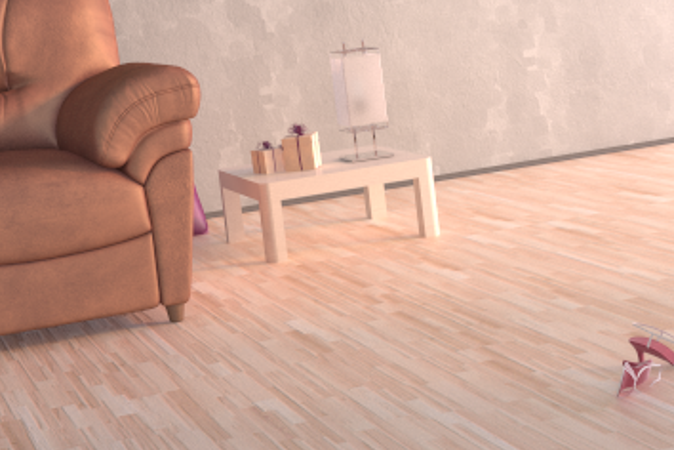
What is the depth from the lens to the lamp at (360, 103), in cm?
531.7
